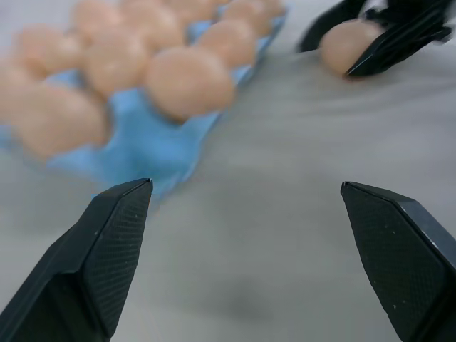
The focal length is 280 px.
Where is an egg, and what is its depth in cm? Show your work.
Location: (189, 83)
Edge pixels: (148, 94), (227, 69)
Size in the image = √((227 − 148)² + (94 − 69)²) = 83 px
Real size ≈ 4.7 cm
Distance = focal length × real size ÷ size in the image = 280 × 4.7 ÷ 83 = 15.9 cm
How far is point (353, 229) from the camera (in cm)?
9.5
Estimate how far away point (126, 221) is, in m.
0.08
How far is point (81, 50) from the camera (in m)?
0.18
